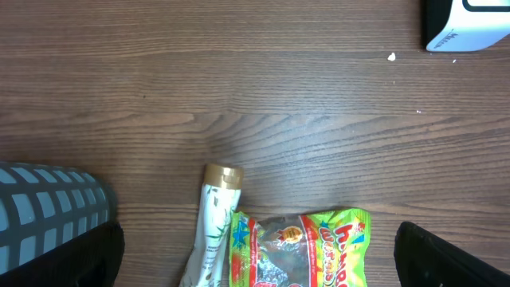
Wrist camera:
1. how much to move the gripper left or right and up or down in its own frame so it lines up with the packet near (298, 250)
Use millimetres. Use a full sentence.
To line the gripper up with the packet near (298, 250) in its own frame, it should move 50 millimetres right and 175 millimetres down.
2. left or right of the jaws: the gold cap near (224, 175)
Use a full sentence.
Measured against the claw, the gold cap near (224, 175) lies left.
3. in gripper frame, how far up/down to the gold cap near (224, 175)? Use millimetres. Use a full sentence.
The up/down offset of the gold cap near (224, 175) from the tool axis, in gripper coordinates, is 94 millimetres down.
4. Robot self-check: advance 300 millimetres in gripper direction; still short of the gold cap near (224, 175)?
no
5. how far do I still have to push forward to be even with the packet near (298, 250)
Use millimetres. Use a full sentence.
Moving straight along its axis, the tool tip reaches the level of the packet near (298, 250) after 148 millimetres.
